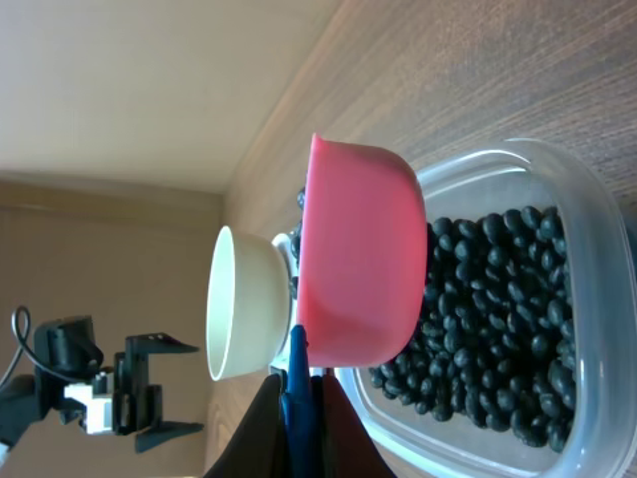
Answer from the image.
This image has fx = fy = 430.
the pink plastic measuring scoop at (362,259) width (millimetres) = 36
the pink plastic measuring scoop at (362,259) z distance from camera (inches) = 4.8
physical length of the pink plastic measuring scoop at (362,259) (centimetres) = 6.7
